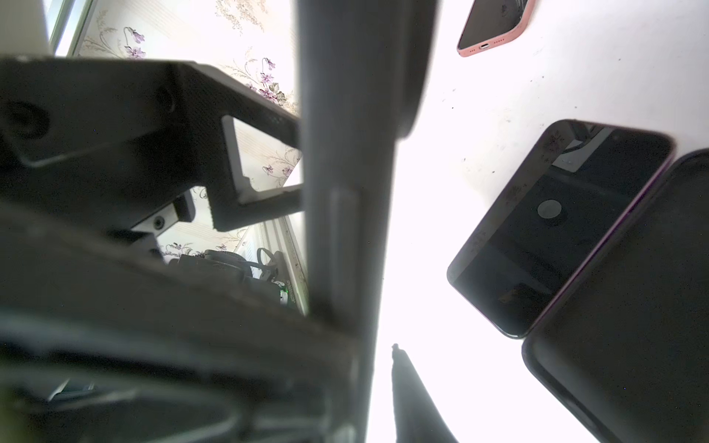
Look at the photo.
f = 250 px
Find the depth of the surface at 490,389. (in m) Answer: 0.170 m
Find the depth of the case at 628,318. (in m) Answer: 0.134 m
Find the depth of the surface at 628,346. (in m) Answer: 0.131 m
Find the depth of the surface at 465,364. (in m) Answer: 0.185 m
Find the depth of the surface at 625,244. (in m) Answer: 0.144 m
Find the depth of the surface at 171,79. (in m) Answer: 0.093 m
